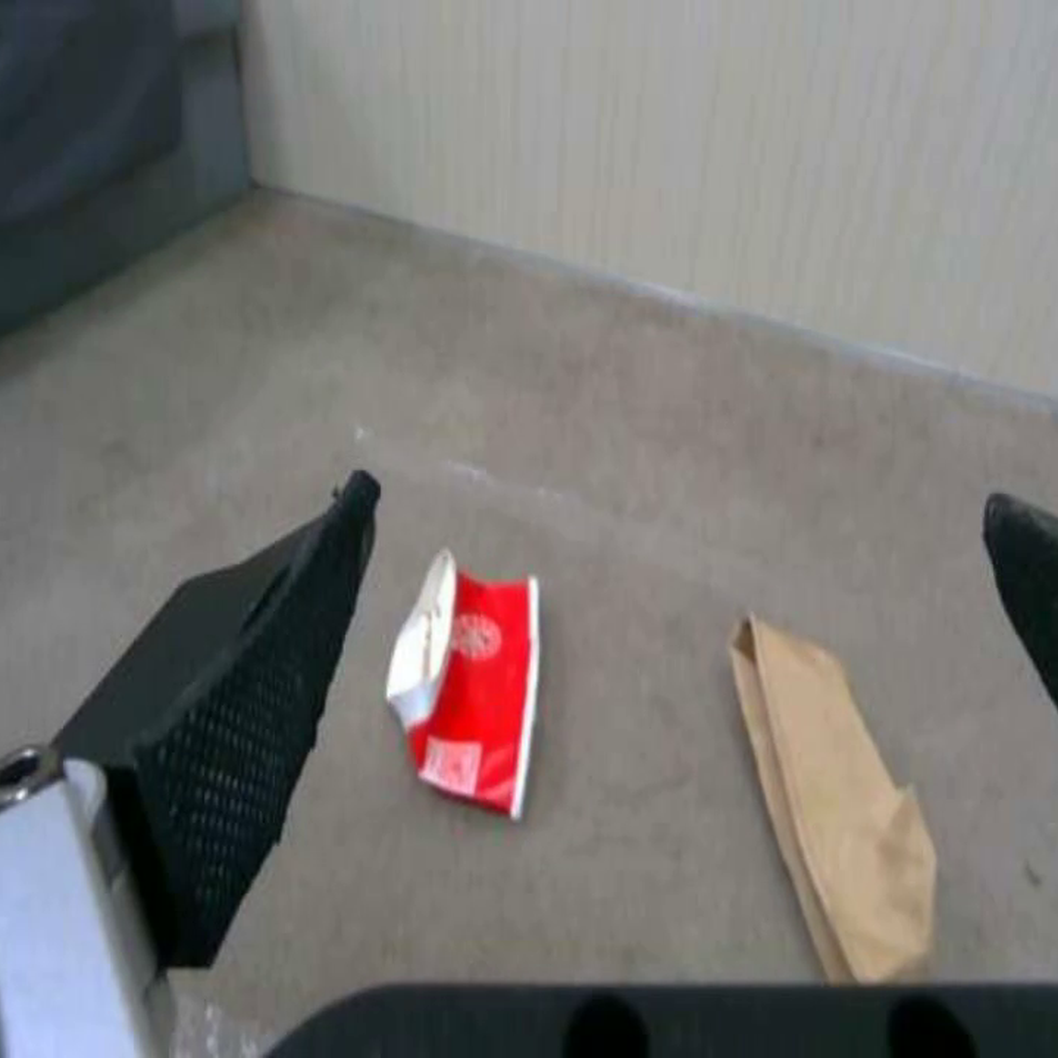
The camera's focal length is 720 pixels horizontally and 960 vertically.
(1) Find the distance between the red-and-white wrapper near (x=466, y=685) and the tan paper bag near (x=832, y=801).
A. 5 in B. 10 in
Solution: B
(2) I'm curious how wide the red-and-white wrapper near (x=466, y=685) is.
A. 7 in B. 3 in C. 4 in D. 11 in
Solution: C
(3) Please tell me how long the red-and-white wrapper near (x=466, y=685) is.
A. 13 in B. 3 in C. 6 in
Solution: C
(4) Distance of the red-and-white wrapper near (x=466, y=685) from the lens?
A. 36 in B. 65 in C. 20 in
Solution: C
